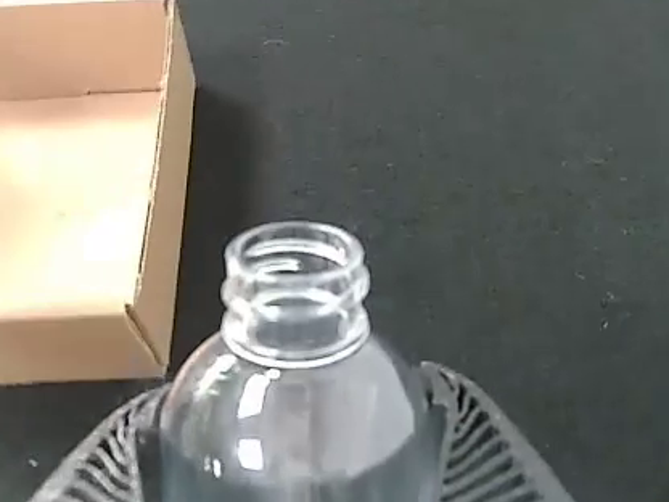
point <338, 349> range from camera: 10.5 cm
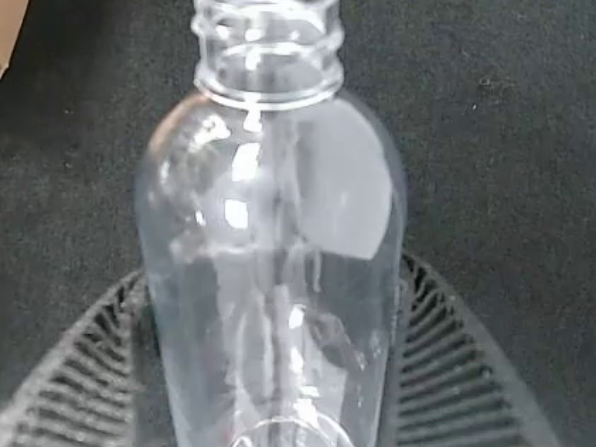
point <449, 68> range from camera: 23.6 cm
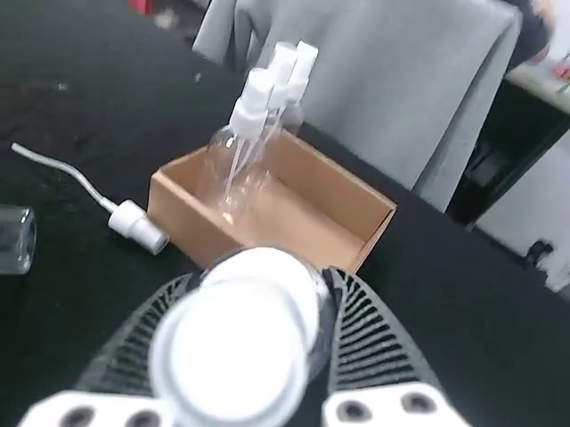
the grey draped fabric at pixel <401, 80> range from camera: 59.5 cm
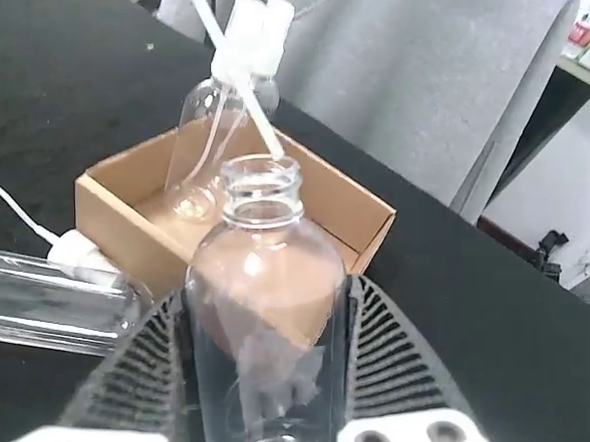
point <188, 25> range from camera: 55.9 cm
